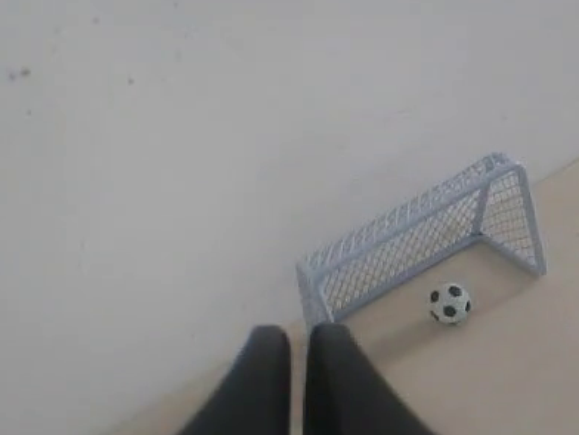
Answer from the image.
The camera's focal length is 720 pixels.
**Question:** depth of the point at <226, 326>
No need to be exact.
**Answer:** Roughly 673 mm.

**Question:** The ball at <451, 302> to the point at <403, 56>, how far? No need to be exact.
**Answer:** Roughly 220 mm.

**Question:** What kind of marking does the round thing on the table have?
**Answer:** Black patches on white

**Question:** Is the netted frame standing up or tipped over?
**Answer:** It is standing upright on the surface.

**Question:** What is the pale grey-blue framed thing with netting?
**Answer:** A toy soccer goal

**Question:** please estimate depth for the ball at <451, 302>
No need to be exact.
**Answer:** Roughly 648 mm.

